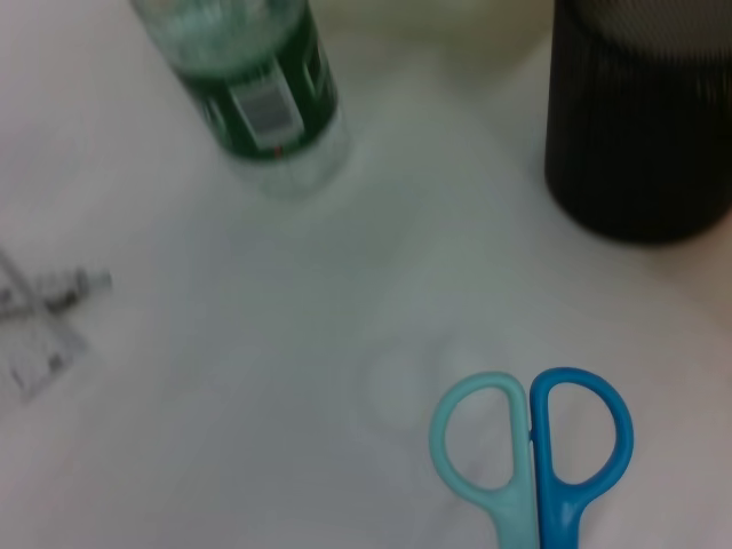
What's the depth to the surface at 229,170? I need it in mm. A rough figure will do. about 337 mm
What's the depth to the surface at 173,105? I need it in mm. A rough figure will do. about 363 mm
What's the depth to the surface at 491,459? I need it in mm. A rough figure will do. about 254 mm
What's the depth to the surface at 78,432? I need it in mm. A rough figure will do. about 290 mm
